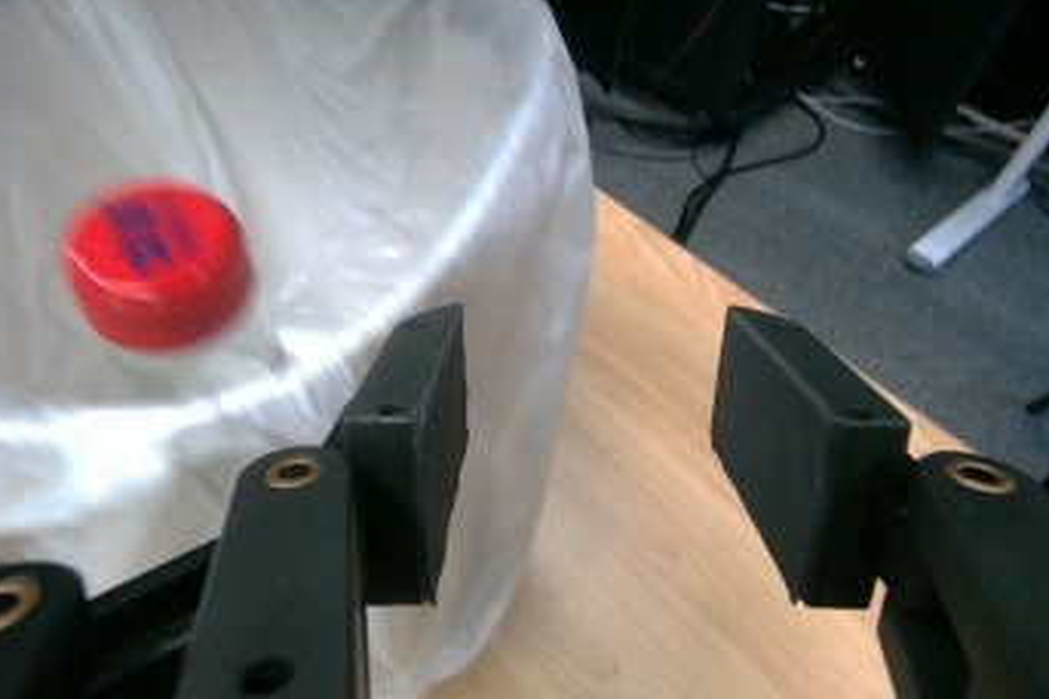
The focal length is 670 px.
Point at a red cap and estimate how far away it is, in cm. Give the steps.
Position in the image: (157, 265)
Edge pixels: (131, 186), (184, 346)
Size in pixels = sqrt((184 - 131)^2 + (346 - 186)^2) = 169 px
Real size ≈ 2.9 cm
Depth = focal length * real size / size in pixels = 670 * 2.9 / 169 = 11.5 cm
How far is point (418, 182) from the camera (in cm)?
27.6
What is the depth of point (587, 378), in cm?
41.8
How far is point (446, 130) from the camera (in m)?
0.255
